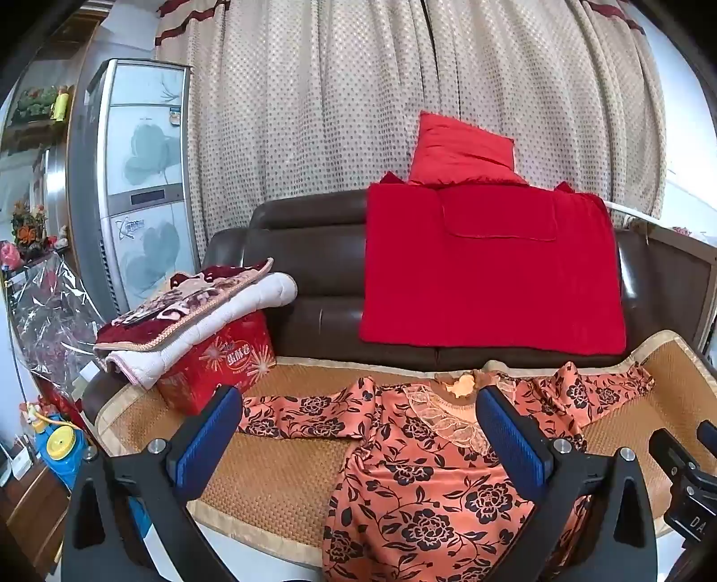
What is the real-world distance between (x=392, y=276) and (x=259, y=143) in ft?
3.92

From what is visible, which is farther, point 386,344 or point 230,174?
point 230,174

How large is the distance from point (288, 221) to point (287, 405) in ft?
2.76

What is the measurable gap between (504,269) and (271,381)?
963mm

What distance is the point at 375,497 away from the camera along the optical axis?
1.589ft

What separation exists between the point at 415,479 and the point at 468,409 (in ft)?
1.04

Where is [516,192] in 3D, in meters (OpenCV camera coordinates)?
(0.645, -0.459, 0.910)

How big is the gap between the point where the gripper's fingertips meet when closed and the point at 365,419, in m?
0.63

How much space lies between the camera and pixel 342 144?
1.36 metres

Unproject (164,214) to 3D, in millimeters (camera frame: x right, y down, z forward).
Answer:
(-1159, -550, 1291)

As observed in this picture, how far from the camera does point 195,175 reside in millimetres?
1404

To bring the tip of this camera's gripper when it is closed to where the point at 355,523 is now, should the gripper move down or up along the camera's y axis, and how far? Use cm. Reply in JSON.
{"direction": "down", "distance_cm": 39.7}

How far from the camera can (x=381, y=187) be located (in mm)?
1020

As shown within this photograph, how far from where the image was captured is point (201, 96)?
1206mm

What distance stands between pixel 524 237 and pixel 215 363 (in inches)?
46.82

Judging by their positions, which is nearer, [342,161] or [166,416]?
[166,416]

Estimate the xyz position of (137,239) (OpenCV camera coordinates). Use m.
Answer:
(-1.214, -0.364, 1.130)

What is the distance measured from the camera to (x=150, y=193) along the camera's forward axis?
115.6 cm

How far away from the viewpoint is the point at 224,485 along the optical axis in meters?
0.51

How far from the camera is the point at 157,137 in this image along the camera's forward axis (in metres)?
1.08

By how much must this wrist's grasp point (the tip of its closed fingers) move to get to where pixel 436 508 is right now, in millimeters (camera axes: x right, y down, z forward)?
(171, 400, 320)

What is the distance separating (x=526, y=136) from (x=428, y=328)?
1.40 m

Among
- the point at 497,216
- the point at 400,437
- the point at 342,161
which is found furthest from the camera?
the point at 342,161

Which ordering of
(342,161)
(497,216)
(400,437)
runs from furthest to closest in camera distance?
(342,161) → (497,216) → (400,437)

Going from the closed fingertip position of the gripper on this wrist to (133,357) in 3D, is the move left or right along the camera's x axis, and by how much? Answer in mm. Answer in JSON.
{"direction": "left", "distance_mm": 533}

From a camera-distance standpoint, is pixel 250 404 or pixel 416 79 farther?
pixel 416 79

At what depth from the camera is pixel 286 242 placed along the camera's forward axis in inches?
47.27
